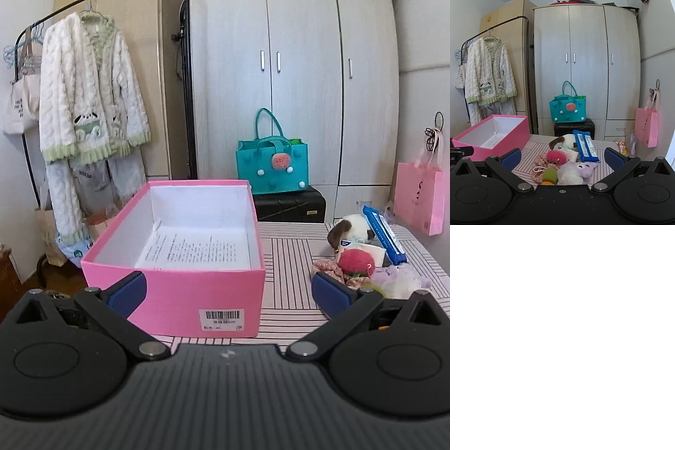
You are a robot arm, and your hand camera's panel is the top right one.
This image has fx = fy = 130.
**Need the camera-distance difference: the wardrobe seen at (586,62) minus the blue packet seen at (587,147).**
Something like 0.687 m.

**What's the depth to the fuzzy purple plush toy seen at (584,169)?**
About 0.328 m from the camera.

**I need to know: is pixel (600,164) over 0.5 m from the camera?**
No.

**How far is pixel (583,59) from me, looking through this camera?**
Close to 1.114 m.

